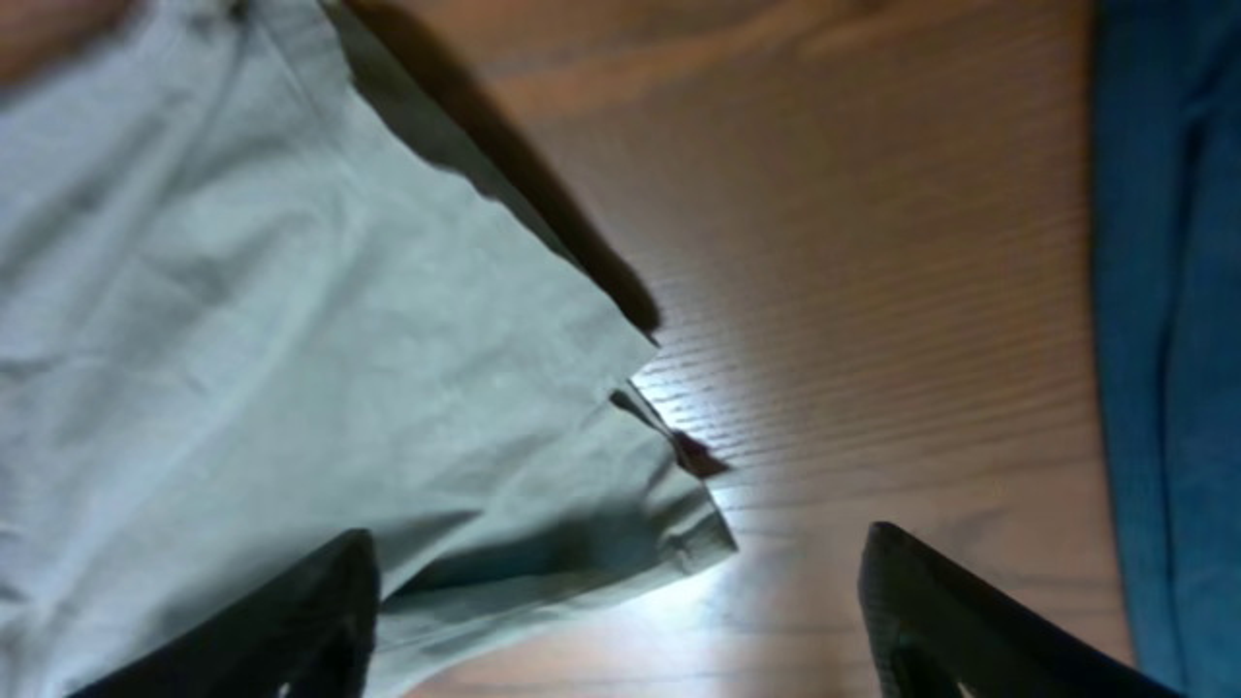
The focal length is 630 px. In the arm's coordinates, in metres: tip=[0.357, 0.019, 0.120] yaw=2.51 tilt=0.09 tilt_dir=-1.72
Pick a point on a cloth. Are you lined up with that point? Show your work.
Cloth: pixel (313, 357)
Spot straight below the gripper: (633, 319)
Error right in the picture ≈ -0.122 m
Error up in the picture ≈ -0.020 m
Picture right, in the arm's axes = (cos(yaw), sin(yaw)) = (cos(2.51), sin(2.51)) = (-0.807, 0.590)
Picture up, in the arm's axes = (-sin(yaw), cos(yaw)) = (-0.590, -0.807)
Move = error right × picture right + error up × picture up = -0.122 × (-0.807, 0.590) + (-0.020) × (-0.590, -0.807) = (0.110, -0.056) m
Target = tip + move = (0.357, 0.019) + (0.110, -0.056) = (0.467, -0.037) m
Length of the move = √(0.110² + (-0.056)²) = 0.123 m
Lined up (within 0.02 m)? 0.123 ≥ 0.02, so no
